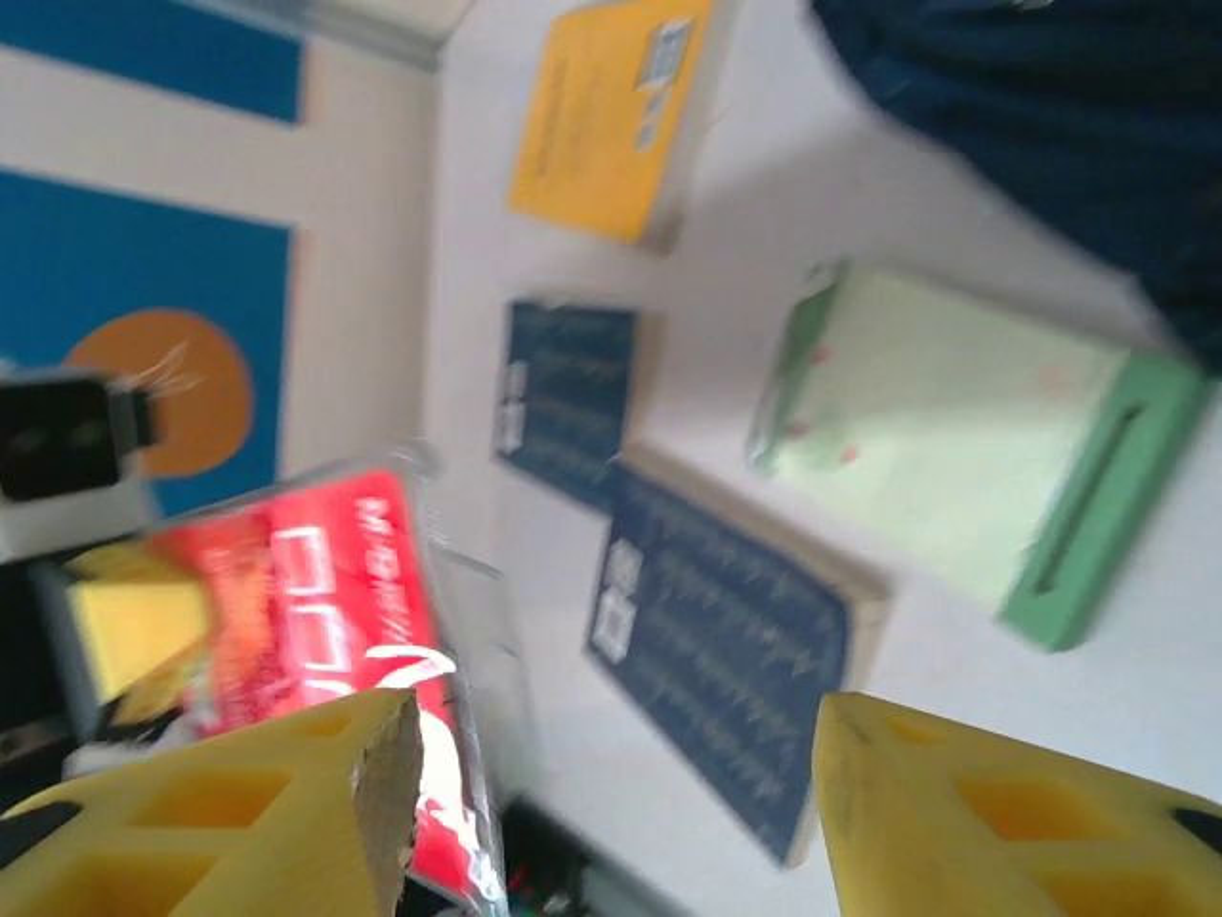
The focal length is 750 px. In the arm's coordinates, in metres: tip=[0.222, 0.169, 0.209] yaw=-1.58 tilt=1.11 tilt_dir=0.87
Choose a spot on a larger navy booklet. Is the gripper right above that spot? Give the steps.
Larger navy booklet: at (726, 650)
Where the gripper would land: right of the picture
Gap right in the picture ≈ -0.195 m
Gap up in the picture ≈ -0.021 m
Picture right, in the arm's axes = (cos(yaw), sin(yaw)) = (cos(-1.58), sin(-1.58)) = (-0.009, -1.000)
Picture up, in the arm's axes = (-sin(yaw), cos(yaw)) = (1.000, -0.009)
Move = gap right × picture right + gap up × picture up = -0.195 × (-0.009, -1.000) + (-0.021) × (1.000, -0.009) = (-0.019, 0.195) m
New position = tip + move = (0.222, 0.169) + (-0.019, 0.195) = (0.203, 0.364) m
Length of the move = √((-0.019)² + 0.195²) = 0.196 m
Lined up (within 0.02 m)? 0.196 ≥ 0.02, so no
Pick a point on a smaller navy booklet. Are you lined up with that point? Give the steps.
Smaller navy booklet: at (566, 400)
Where the gripper would land: right of the picture
Gap right in the picture ≈ -0.350 m
Gap up in the picture ≈ 0.129 m
Picture right, in the arm's axes = (cos(yaw), sin(yaw)) = (cos(-1.58), sin(-1.58)) = (-0.009, -1.000)
Picture up, in the arm's axes = (-sin(yaw), cos(yaw)) = (1.000, -0.009)
Move = gap right × picture right + gap up × picture up = -0.350 × (-0.009, -1.000) + 0.129 × (1.000, -0.009) = (0.132, 0.349) m
New position = tip + move = (0.222, 0.169) + (0.132, 0.349) = (0.354, 0.518) m
Length of the move = √(0.132² + 0.349²) = 0.373 m
Lined up (within 0.02 m)? 0.373 ≥ 0.02, so no
